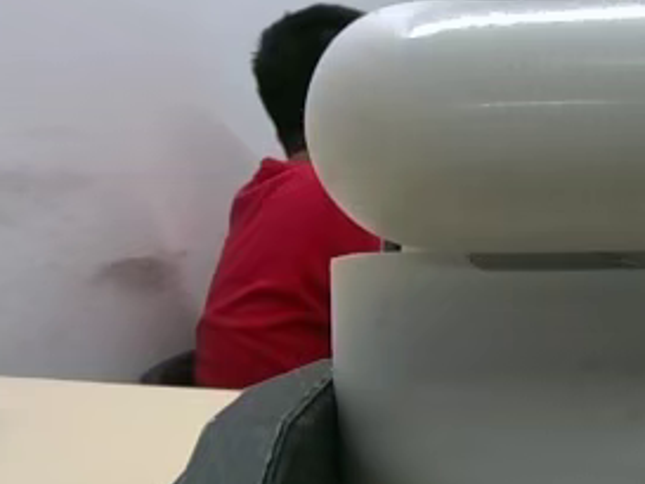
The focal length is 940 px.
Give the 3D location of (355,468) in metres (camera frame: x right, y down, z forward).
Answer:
(0.003, 0.023, 0.092)

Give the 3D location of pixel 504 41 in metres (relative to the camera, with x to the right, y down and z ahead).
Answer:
(0.015, -0.017, 0.076)

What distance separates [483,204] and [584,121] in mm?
11

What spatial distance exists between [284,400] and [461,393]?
1.8 centimetres

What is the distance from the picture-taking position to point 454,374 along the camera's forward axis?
8.6 centimetres

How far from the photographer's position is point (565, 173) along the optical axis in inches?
2.96

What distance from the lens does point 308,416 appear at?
0.089 meters

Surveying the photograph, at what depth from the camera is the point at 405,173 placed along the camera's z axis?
0.078m

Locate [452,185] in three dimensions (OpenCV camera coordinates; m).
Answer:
(0.011, -0.005, 0.078)

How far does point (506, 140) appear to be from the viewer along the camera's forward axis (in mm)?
75

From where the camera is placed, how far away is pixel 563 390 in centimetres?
8.3

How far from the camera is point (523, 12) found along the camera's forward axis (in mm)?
79

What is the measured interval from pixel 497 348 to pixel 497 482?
0.50 inches

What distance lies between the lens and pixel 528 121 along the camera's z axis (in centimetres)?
7.5

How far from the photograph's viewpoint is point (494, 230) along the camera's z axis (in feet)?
0.262

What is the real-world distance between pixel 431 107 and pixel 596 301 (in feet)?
0.079
